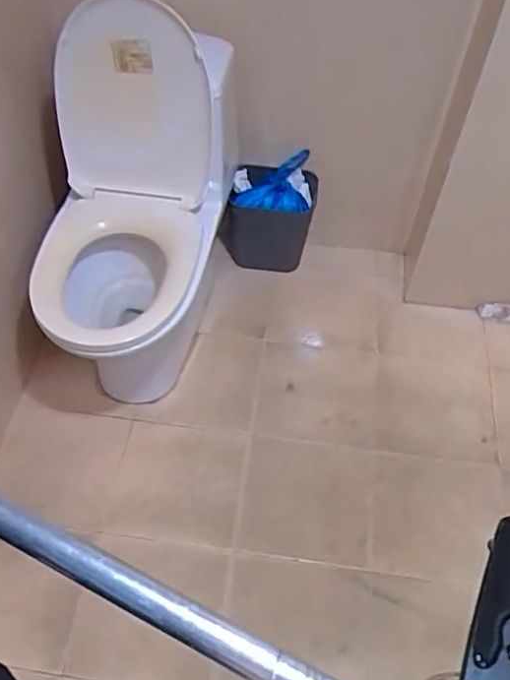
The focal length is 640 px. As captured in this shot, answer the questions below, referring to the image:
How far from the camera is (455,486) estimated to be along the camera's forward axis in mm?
1529

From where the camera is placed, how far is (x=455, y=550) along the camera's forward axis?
4.673ft

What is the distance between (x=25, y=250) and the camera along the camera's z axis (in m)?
1.527

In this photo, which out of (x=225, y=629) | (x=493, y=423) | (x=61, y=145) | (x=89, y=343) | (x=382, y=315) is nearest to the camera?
(x=225, y=629)

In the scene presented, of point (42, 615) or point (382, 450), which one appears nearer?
point (42, 615)

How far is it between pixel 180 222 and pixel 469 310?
3.024 feet

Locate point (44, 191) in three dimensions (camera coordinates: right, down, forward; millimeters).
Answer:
(-495, -349, 1506)

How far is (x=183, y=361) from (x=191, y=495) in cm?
39.4

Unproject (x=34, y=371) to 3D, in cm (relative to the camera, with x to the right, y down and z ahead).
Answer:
(-56.1, 8.0, 160.6)

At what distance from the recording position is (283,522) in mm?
1457

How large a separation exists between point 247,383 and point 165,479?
0.348 metres

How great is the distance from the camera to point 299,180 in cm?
193.8

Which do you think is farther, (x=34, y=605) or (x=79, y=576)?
(x=34, y=605)

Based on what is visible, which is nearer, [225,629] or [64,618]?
[225,629]

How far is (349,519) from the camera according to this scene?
1459mm

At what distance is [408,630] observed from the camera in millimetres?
1297

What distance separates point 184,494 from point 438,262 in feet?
3.330

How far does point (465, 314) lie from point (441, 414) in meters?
0.423

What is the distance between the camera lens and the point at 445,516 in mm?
1480

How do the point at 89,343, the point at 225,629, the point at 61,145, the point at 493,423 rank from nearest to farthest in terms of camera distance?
the point at 225,629 → the point at 89,343 → the point at 61,145 → the point at 493,423

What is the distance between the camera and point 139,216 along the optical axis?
1546 millimetres

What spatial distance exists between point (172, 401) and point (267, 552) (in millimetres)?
464

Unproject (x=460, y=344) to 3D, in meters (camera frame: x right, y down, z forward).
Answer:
(0.624, 0.017, 1.979)
